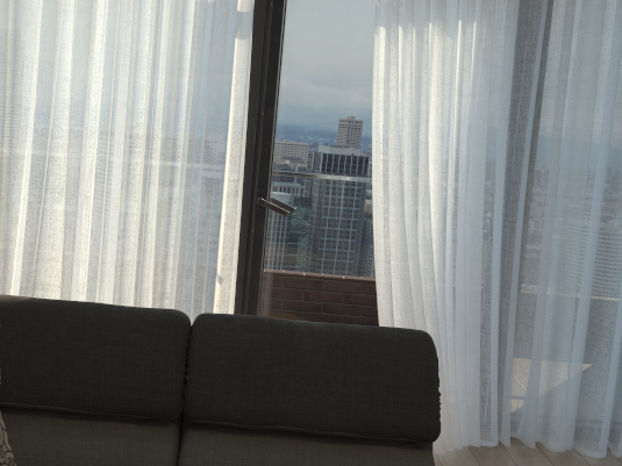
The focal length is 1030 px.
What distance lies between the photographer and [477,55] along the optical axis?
163 inches

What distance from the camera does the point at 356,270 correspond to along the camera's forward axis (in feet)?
15.2

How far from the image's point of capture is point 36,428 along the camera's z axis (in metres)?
2.54

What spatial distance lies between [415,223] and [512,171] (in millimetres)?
487

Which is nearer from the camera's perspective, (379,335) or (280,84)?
(379,335)

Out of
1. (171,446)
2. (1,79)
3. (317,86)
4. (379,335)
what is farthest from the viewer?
(317,86)

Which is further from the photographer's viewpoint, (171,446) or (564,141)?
(564,141)

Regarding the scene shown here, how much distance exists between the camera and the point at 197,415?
2.55 metres

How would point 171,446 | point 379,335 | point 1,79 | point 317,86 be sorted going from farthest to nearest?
1. point 317,86
2. point 1,79
3. point 379,335
4. point 171,446

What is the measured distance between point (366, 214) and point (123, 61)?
128 centimetres

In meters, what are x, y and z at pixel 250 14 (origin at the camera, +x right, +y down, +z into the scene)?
(-0.24, -0.87, 4.07)

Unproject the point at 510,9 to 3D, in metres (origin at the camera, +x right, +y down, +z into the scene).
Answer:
(0.78, -0.87, 4.09)

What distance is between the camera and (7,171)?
416 centimetres

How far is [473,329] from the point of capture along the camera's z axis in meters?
4.20

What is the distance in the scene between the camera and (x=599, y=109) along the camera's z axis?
421 cm

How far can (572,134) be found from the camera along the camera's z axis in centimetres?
424

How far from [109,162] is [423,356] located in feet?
6.59

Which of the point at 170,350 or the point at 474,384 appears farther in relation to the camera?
the point at 474,384

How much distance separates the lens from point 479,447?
14.2 ft

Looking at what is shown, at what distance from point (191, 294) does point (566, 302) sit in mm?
1534

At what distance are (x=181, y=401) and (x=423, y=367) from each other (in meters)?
0.62

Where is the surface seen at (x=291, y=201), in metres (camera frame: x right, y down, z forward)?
(-0.09, -0.14, 4.64)

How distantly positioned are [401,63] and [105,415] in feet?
6.93
